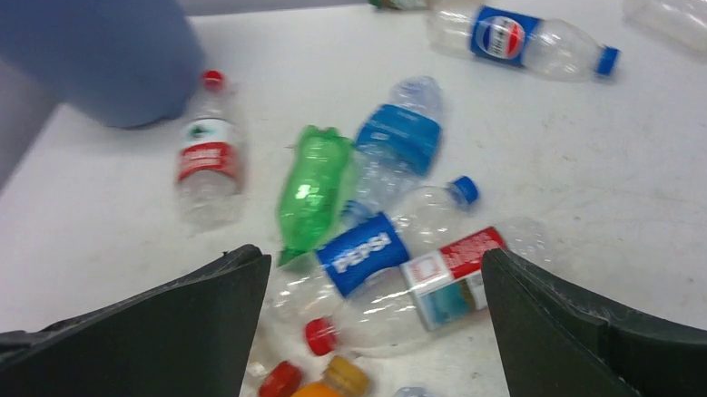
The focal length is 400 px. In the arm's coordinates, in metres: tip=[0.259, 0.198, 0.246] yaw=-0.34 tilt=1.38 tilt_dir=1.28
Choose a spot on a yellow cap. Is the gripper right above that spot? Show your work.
Yellow cap: at (343, 371)
Going straight down, the gripper lands at: (433, 350)
Gap right in the image ≈ -0.072 m
Gap up in the image ≈ -0.020 m
Image right, in the arm's axes = (cos(yaw), sin(yaw)) = (cos(-0.34), sin(-0.34)) = (0.943, -0.333)
Image up, in the arm's axes = (-sin(yaw), cos(yaw)) = (0.333, 0.943)
Move = gap right × image right + gap up × image up = -0.072 × (0.943, -0.333) + (-0.020) × (0.333, 0.943) = (-0.075, 0.005) m
Goal = tip + move = (0.259, 0.198) + (-0.075, 0.005) = (0.184, 0.203) m
Length of the move = √((-0.075)² + 0.005²) = 0.075 m
Lined up (within 0.02 m)? 0.075 ≥ 0.02, so no
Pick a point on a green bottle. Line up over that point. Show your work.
Green bottle: at (313, 197)
Going straight down, the gripper lands at: (433, 350)
Gap right in the image ≈ -0.111 m
Gap up in the image ≈ 0.149 m
Image right, in the arm's axes = (cos(yaw), sin(yaw)) = (cos(-0.34), sin(-0.34)) = (0.943, -0.333)
Image up, in the arm's axes = (-sin(yaw), cos(yaw)) = (0.333, 0.943)
Move = gap right × image right + gap up × image up = -0.111 × (0.943, -0.333) + 0.149 × (0.333, 0.943) = (-0.055, 0.177) m
Goal = tip + move = (0.259, 0.198) + (-0.055, 0.177) = (0.204, 0.375) m
Length of the move = √((-0.055)² + 0.177²) = 0.185 m
Lined up before moving (within 0.02 m)? 0.185 ≥ 0.02, so no
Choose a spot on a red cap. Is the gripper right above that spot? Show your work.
Red cap: at (281, 382)
Going straight down, the gripper lands at: (433, 350)
Gap right in the image ≈ -0.129 m
Gap up in the image ≈ -0.029 m
Image right, in the arm's axes = (cos(yaw), sin(yaw)) = (cos(-0.34), sin(-0.34)) = (0.943, -0.333)
Image up, in the arm's axes = (-sin(yaw), cos(yaw)) = (0.333, 0.943)
Move = gap right × image right + gap up × image up = -0.129 × (0.943, -0.333) + (-0.029) × (0.333, 0.943) = (-0.131, 0.016) m
Goal = tip + move = (0.259, 0.198) + (-0.131, 0.016) = (0.128, 0.214) m
Length of the move = √((-0.131)² + 0.016²) = 0.132 m
Lined up (within 0.02 m)? 0.132 ≥ 0.02, so no
